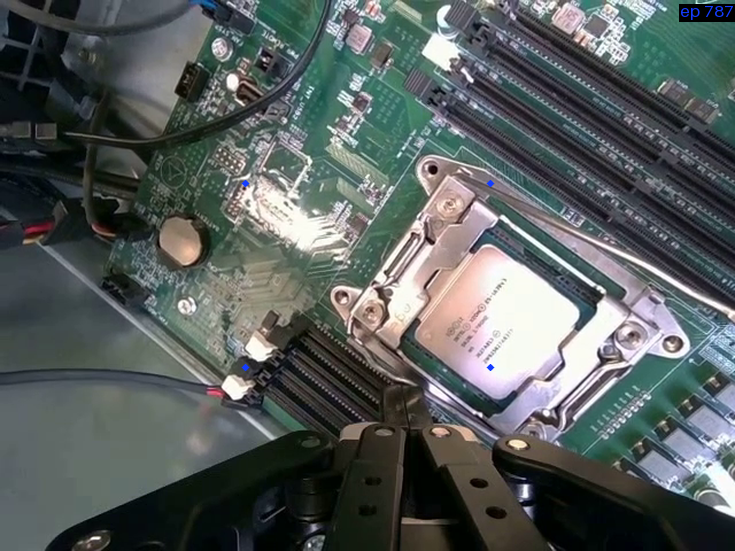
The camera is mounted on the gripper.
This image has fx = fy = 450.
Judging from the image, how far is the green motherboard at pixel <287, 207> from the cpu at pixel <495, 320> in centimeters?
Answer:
8.5 centimetres
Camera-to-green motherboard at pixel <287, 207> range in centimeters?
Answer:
16.9 centimetres
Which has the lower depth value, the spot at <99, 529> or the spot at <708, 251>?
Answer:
The spot at <99, 529>
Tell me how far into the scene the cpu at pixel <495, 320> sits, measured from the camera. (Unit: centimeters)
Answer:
14.8 centimetres
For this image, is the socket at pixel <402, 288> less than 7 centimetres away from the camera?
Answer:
No
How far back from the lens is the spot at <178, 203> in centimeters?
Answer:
18.3 centimetres
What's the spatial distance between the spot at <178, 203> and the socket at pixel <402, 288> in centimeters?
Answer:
9.8 centimetres
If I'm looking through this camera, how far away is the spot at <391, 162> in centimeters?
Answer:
15.5 centimetres
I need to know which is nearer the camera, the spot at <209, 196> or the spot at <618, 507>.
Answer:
The spot at <618, 507>
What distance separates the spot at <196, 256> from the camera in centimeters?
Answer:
17.9 centimetres
